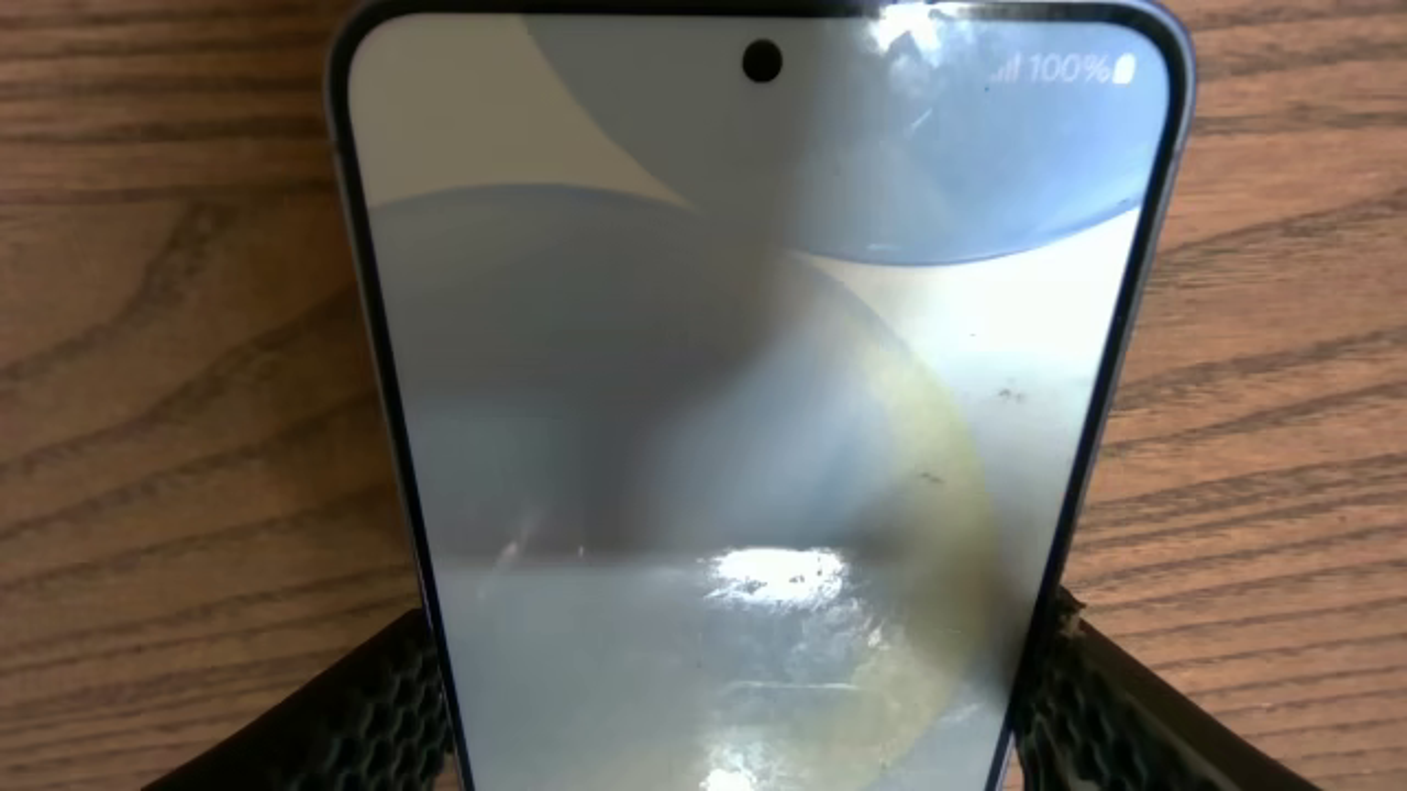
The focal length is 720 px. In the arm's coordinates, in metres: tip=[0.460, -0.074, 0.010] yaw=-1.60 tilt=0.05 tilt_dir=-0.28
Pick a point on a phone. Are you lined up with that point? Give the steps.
Phone: at (755, 229)
Spot straight below the gripper: (697, 649)
Gap right in the picture: about 0.004 m
Gap up in the picture: about 0.057 m
Picture right, in the arm's axes = (cos(yaw), sin(yaw)) = (cos(-1.60), sin(-1.60)) = (-0.029, -1.000)
Picture up, in the arm's axes = (-sin(yaw), cos(yaw)) = (1.000, -0.029)
Move = gap right * picture right + gap up * picture up = 0.004 * (-0.029, -1.000) + 0.057 * (1.000, -0.029) = (0.057, -0.006) m
Target = tip + move = (0.460, -0.074) + (0.057, -0.006) = (0.517, -0.080) m
Distance to move = sqrt(0.057^2 + (-0.006)^2) = 0.057 m
Lined up (within 0.02 m)? 0.057 >= 0.02, so no
